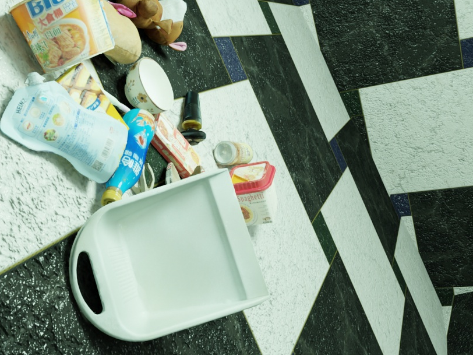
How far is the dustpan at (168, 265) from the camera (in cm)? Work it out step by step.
Edge pixels: (71, 290), (249, 233)
Real span across the line of sight ~ 27.9 cm
Span in pixels = sqrt((249 - 71)**2 + (290 - 233)**2) = 187 px
Focal length ~ 530 px
Depth = focal length * real span / span in pixels = 530 * 27.9 / 187 = 79.1 cm
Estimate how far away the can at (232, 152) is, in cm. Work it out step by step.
Edge pixels: (213, 156), (252, 150)
Real span across the line of sight ~ 9.8 cm
Span in pixels = sqrt((252 - 213)**2 + (156 - 150)**2) = 39 px
Depth = focal length * real span / span in pixels = 530 * 9.8 / 39 = 133.2 cm
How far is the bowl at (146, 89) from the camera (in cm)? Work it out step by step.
Edge pixels: (149, 57), (149, 112)
Real span across the line of sight ~ 10.8 cm
Span in pixels = 112 - 57 = 55 px
Depth = focal length * real span / span in pixels = 530 * 10.8 / 55 = 104.1 cm
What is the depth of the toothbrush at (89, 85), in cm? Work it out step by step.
Edge pixels: (77, 64), (124, 112)
Real span across the line of sight ~ 12.3 cm
Span in pixels = sqrt((124 - 77)**2 + (112 - 64)**2) = 67 px
Depth = focal length * real span / span in pixels = 530 * 12.3 / 67 = 97.3 cm
